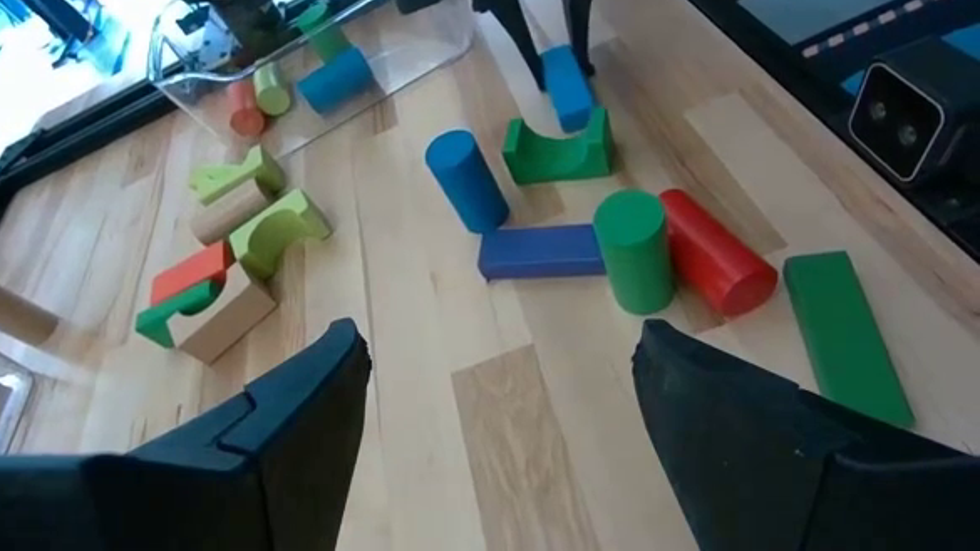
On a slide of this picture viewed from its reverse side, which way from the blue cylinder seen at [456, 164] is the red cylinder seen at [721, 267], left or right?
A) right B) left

B

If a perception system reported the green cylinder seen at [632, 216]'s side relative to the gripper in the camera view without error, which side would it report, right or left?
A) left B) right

B

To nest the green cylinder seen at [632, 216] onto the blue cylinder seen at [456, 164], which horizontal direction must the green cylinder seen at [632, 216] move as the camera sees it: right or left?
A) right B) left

B

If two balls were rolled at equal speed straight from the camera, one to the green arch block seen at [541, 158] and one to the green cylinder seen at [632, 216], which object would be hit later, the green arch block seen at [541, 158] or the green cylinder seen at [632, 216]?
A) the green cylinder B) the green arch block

B

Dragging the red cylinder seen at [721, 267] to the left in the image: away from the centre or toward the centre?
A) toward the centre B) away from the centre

A

